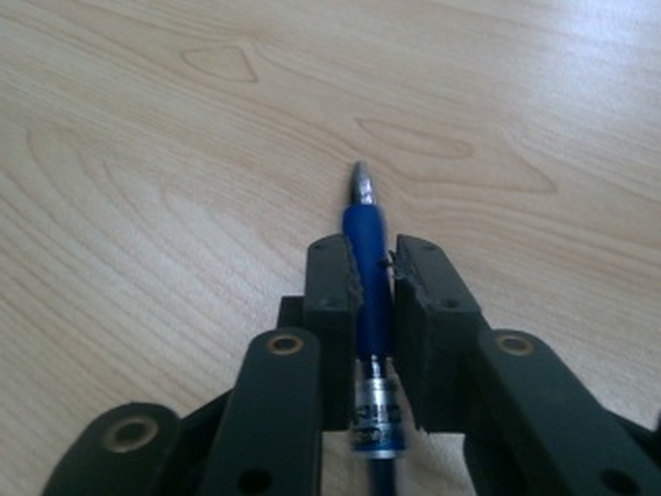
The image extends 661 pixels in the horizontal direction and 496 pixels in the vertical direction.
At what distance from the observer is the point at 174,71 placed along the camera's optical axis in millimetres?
154

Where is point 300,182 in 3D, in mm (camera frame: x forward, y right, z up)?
(131, -9, 19)

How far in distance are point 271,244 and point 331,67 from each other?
69 mm

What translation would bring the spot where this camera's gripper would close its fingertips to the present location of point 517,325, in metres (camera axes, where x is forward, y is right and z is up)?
(-0.002, 0.036, -0.013)

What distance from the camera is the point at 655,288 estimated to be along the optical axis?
113mm

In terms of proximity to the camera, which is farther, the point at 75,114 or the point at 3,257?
the point at 75,114

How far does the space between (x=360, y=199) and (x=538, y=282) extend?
5.1 centimetres

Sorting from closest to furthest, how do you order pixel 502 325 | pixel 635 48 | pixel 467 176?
1. pixel 502 325
2. pixel 467 176
3. pixel 635 48

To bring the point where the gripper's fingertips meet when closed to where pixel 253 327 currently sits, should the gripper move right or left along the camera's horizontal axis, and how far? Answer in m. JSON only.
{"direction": "left", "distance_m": 0.029}

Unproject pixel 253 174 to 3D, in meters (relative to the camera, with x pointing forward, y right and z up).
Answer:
(0.133, -0.023, 0.022)

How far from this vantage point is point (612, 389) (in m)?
0.102

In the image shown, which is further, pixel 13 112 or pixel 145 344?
pixel 13 112

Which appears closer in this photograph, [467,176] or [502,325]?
[502,325]

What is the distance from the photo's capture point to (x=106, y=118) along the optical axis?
0.145 metres

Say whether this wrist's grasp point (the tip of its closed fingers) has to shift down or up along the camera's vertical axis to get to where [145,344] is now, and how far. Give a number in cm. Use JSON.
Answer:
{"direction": "down", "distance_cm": 1.7}

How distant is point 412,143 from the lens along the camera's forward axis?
137 millimetres

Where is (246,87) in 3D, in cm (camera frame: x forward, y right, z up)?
(14.9, -2.8, 5.3)

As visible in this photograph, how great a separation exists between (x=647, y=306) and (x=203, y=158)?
128mm

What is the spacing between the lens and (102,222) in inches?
5.03

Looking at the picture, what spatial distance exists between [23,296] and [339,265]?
8.9cm

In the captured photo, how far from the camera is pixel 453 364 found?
0.242 feet

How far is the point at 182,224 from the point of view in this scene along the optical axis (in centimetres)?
12.6

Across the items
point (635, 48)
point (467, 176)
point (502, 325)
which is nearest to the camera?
point (502, 325)

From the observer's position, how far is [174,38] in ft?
0.530

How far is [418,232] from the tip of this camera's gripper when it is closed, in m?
0.021

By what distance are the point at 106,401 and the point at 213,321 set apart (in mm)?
30

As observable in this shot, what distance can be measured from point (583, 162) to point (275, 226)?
0.092m
